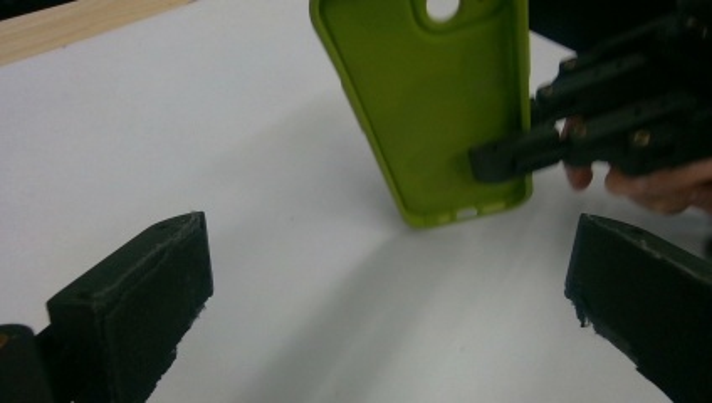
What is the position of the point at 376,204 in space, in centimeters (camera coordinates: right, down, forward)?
(1.4, 0.2, 25.1)

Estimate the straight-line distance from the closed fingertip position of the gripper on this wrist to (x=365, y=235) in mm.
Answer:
122

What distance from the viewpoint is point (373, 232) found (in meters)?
0.237

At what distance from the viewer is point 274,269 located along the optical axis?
211 millimetres

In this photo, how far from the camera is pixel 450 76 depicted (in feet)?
0.522

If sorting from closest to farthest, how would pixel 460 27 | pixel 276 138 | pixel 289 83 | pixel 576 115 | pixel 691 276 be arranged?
1. pixel 691 276
2. pixel 460 27
3. pixel 576 115
4. pixel 276 138
5. pixel 289 83

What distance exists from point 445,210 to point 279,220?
0.103 m

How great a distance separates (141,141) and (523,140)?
0.238 meters

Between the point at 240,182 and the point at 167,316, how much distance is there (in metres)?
0.180

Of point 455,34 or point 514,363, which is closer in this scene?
point 455,34

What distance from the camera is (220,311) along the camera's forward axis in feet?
0.630

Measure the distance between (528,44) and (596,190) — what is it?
0.204 metres

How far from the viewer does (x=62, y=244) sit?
19.9 centimetres

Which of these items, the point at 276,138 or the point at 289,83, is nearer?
the point at 276,138

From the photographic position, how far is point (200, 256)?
83 mm

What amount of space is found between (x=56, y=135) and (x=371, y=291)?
0.231 meters

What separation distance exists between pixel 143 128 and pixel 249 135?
0.072 metres

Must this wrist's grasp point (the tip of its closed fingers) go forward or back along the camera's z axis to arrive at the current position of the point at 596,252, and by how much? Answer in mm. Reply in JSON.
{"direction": "back", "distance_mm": 35}

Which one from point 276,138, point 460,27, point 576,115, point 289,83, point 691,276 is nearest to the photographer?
point 691,276

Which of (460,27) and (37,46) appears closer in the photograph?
(460,27)

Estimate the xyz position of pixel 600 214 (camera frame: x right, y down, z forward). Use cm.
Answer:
(19.1, 1.0, 28.3)

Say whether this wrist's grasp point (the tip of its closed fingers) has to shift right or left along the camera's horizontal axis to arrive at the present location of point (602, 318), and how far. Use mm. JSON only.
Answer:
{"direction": "right", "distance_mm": 44}

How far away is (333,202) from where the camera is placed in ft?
0.805

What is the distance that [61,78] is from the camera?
270 millimetres

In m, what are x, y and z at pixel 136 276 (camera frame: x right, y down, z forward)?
(-0.038, 0.013, 0.062)

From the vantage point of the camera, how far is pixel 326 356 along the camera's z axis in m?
0.188

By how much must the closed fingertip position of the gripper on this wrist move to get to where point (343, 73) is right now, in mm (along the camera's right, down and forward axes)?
(-15, -63, 42)
